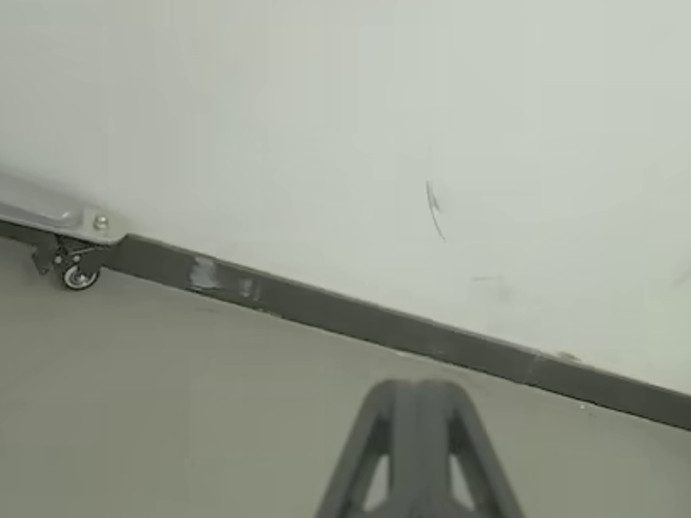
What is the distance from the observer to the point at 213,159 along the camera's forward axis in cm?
84.9

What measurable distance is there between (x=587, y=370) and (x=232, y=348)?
394 millimetres

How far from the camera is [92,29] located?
0.798 metres

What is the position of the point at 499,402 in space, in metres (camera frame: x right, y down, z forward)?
(0.170, 0.156, 0.889)

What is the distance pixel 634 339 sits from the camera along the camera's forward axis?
88.4cm

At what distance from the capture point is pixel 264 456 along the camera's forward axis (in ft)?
2.479

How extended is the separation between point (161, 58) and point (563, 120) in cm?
37.4

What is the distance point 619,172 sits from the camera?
78.1 cm

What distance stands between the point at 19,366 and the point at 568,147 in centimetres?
54.5

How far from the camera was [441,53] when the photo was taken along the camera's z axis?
0.752 metres

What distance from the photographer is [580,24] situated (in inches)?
28.22

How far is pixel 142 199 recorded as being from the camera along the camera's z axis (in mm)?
889

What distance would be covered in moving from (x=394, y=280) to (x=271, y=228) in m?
0.140

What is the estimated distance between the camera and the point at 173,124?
0.835 meters

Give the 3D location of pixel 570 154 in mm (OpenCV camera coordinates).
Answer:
(215, -100, 781)

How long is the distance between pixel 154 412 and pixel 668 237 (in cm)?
52.4

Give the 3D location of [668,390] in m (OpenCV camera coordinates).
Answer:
(0.372, 0.149, 0.911)
